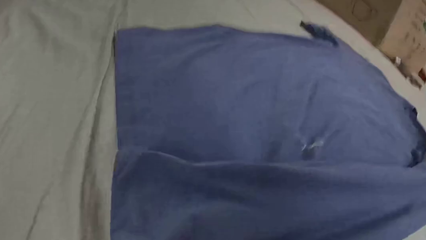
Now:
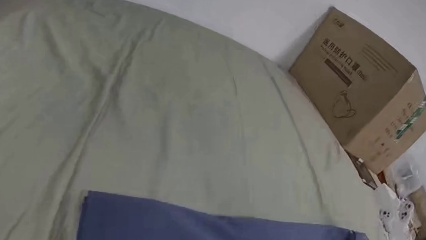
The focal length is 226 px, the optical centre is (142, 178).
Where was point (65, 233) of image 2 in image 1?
[97, 194]
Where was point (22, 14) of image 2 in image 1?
[5, 15]
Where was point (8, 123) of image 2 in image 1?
[16, 108]
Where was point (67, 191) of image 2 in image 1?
[90, 151]
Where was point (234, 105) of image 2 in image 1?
[249, 24]
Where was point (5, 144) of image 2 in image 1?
[17, 127]
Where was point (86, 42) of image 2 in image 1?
[75, 13]
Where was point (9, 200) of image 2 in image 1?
[32, 178]
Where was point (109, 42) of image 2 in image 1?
[98, 5]
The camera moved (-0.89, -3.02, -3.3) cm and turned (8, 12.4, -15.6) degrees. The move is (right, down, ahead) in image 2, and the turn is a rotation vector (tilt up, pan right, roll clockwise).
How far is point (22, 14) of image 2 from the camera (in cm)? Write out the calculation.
Same point in image 1: (5, 15)
Lens distortion: too large to triangulate
Depth: about 46.9 cm
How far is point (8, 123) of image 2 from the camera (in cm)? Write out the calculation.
Same point in image 1: (16, 108)
Lens distortion: too large to triangulate
Depth: about 25.8 cm
